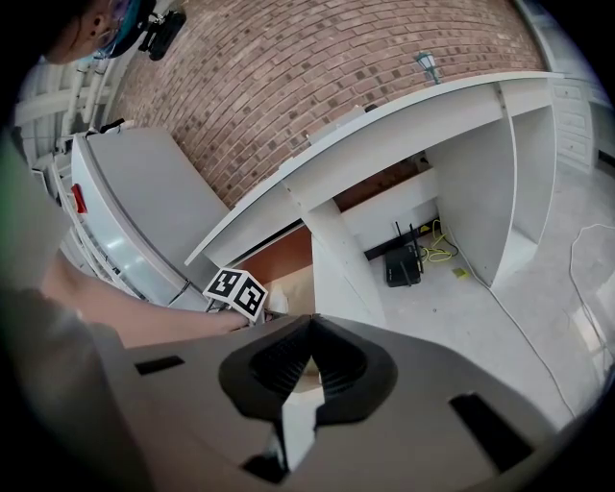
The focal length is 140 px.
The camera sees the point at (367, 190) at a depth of 0.739 m.
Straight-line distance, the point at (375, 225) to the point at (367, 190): 0.195 m.
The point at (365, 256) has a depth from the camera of 0.932 m.
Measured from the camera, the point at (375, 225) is 0.732 m away.
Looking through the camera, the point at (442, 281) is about 0.568 m away.
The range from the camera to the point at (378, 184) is 0.716 m.
